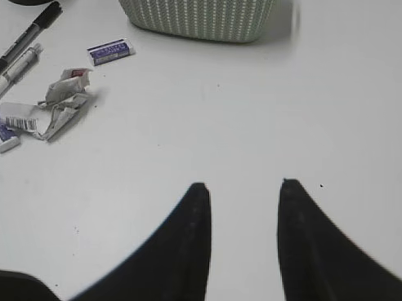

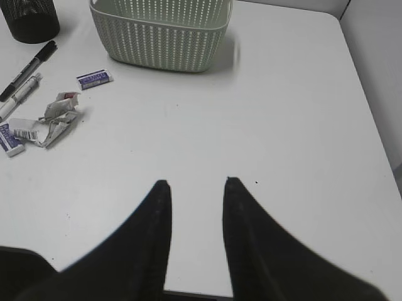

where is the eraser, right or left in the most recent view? left
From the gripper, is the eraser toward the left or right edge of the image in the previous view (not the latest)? left
